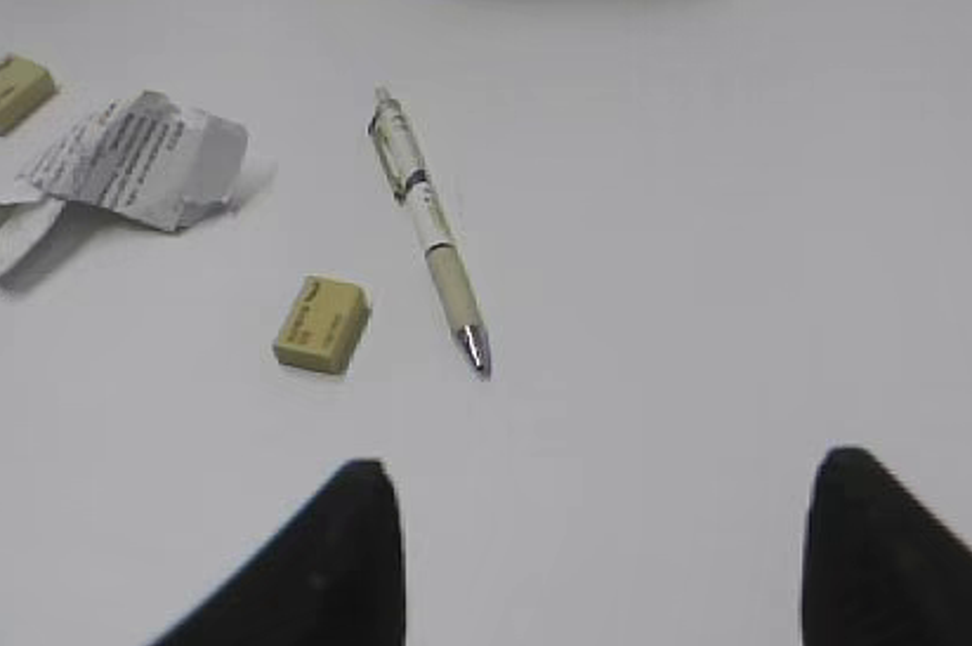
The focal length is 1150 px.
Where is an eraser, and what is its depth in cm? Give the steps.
Position in the image: (322, 319)
Endpoints: (303, 369), (345, 281)
Apparent span = sqrt((345 - 303)**2 + (369 - 281)**2) = 98 px
Physical span ~ 3.4 cm
Depth = focal length * physical span / apparent span = 1150 * 3.4 / 98 = 39.9 cm
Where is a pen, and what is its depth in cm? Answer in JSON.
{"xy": [430, 225], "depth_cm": 43.2}
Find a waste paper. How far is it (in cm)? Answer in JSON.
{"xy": [112, 166], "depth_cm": 41.8}
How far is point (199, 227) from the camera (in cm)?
43.8
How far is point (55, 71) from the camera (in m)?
0.485
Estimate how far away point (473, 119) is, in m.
0.480
